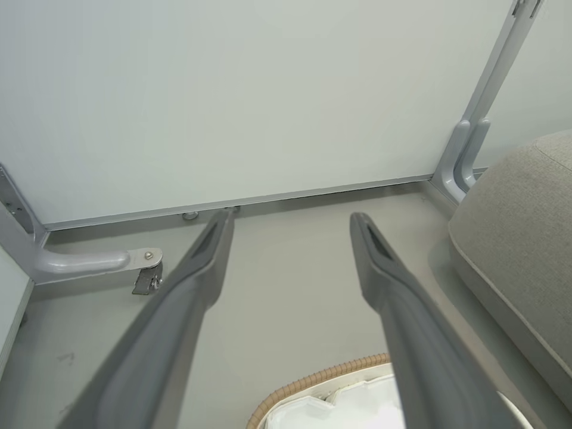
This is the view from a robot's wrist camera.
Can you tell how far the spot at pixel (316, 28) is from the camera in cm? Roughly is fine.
The depth is 45 centimetres.

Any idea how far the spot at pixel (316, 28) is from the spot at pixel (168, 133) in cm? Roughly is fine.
30 centimetres or so.

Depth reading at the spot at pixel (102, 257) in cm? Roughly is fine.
I'd estimate 49 centimetres.

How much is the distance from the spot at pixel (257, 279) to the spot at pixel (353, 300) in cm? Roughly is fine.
Approximately 19 centimetres.

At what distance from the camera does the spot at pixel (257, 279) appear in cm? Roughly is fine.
59 centimetres from the camera.

